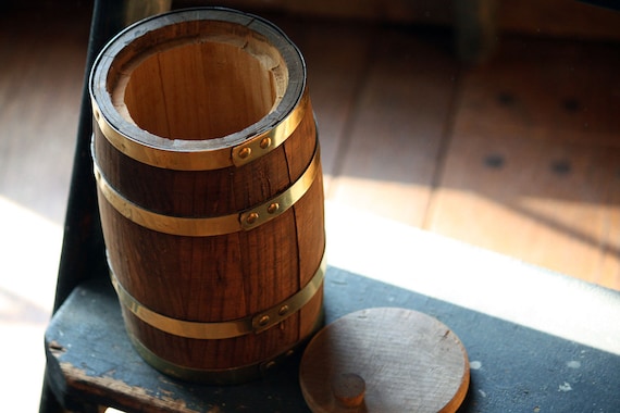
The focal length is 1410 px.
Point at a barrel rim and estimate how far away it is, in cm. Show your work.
Position in the image: (203, 144)
Endpoints: (90, 91), (306, 70)
Size in pixels = √((306 - 90)² + (91 - 70)²) = 217 px
Real size ≈ 17.2 cm
Depth = focal length · real size / size in pixels = 1410 · 17.2 / 217 = 111.8 cm
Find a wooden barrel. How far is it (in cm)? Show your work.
Position in the image: (210, 190)
Endpoints: (190, 11), (230, 383)
Size in pixels = √((230 - 190)² + (383 - 11)²) = 374 px
Real size ≈ 30.7 cm
Depth = focal length · real size / size in pixels = 1410 · 30.7 / 374 = 115.7 cm
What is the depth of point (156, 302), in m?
1.196
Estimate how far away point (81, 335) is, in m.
1.325
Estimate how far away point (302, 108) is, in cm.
111.0
